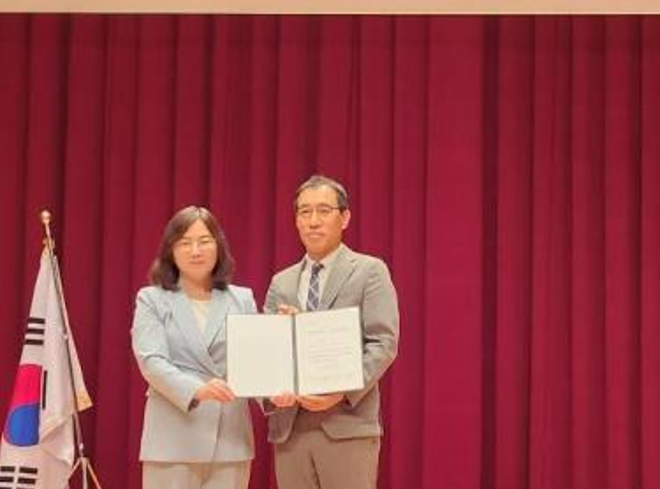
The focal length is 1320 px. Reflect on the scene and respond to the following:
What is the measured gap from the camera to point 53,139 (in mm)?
6569

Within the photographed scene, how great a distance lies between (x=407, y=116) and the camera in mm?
6496

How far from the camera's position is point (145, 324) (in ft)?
11.3

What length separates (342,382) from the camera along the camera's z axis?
3278 millimetres

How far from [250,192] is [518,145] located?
4.35 feet

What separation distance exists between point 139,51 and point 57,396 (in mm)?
1861

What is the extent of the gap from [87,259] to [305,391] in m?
3.40

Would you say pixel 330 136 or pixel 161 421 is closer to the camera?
pixel 161 421

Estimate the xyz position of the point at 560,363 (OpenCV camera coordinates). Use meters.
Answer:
(1.10, 0.57, 6.34)

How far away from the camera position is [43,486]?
5712mm

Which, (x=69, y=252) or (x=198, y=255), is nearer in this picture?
(x=198, y=255)

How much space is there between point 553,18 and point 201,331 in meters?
3.62

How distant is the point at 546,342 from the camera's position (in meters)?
6.33

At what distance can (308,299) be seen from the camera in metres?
3.51

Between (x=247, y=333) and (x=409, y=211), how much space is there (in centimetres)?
320

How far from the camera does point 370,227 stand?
644cm

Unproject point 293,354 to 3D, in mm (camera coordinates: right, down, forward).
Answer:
(-93, 277, 3322)

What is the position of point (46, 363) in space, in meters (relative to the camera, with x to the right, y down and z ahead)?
(-1.24, 0.52, 5.77)

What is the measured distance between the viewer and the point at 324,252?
353 cm

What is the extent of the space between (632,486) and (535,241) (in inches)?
49.0
